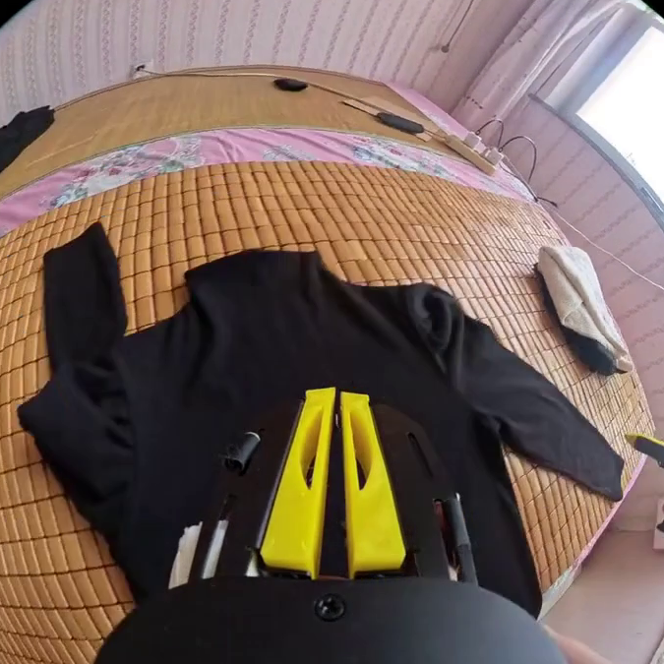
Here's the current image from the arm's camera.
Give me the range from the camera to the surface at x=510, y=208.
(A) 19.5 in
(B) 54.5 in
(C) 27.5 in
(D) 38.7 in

(C) 27.5 in

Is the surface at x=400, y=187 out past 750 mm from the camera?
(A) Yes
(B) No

(B) No

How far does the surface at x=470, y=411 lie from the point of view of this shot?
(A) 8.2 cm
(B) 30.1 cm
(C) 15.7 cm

(B) 30.1 cm

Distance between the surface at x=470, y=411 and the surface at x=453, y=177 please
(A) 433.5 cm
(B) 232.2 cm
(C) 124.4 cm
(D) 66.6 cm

(D) 66.6 cm

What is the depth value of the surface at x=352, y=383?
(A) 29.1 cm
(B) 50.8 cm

(A) 29.1 cm

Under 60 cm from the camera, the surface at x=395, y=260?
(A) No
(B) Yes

(B) Yes

